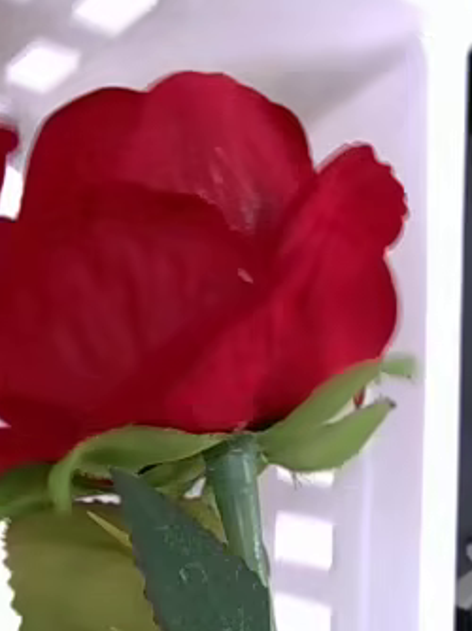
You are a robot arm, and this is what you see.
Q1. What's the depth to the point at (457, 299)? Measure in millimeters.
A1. The depth is 202 millimeters.

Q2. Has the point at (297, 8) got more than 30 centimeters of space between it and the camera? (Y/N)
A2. N

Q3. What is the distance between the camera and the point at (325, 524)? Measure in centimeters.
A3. 21.6 centimeters.

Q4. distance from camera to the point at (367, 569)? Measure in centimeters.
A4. Roughly 20.3 centimeters from the viewpoint.

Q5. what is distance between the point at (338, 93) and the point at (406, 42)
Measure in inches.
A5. Just about 1.1 inches.

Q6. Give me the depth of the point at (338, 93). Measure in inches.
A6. Roughly 8.7 inches.

